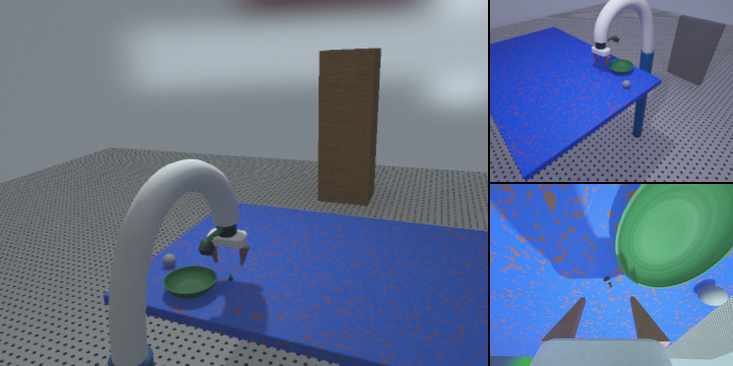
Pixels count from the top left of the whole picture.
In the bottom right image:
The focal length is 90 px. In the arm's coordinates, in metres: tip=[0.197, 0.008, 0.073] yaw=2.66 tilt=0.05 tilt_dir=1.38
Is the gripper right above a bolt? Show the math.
Bolt: pixel (607, 281)
Spot straight below the gripper: (608, 281)
Error right in the image ≈ -0.001 m
Error up in the image ≈ 0.005 m
Image right, in the arm's axes = (cos(yaw), sin(yaw)) = (cos(2.66), sin(2.66)) = (-0.886, 0.463)
Image up, in the arm's axes = (-sin(yaw), cos(yaw)) = (-0.463, -0.886)
Move = error right × image right + error up × image up = -0.001 × (-0.886, 0.463) + 0.005 × (-0.463, -0.886) = (-0.001, -0.005) m
New position = tip + move = (0.197, 0.008) + (-0.001, -0.005) = (0.196, 0.003) m
Length of the move = √((-0.001)² + (-0.005)²) = 0.005 m
Lined up (within 0.02 m)? 0.005 < 0.02, so yes
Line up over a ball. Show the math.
Ball: pixel (712, 295)
Spot straight below the gripper: (608, 281)
Error right in the image ≈ 0.187 m
Error up in the image ≈ -0.023 m
Image right, in the arm's axes = (cos(yaw), sin(yaw)) = (cos(2.66), sin(2.66)) = (-0.886, 0.463)
Image up, in the arm's axes = (-sin(yaw), cos(yaw)) = (-0.463, -0.886)
Move = error right × image right + error up × image up = 0.187 × (-0.886, 0.463) + (-0.023) × (-0.463, -0.886) = (-0.155, 0.107) m
New position = tip + move = (0.197, 0.008) + (-0.155, 0.107) = (0.042, 0.115) m
Length of the move = √((-0.155)² + 0.107²) = 0.188 m
Lined up before moving (within 0.02 m)? 0.188 ≥ 0.02, so no
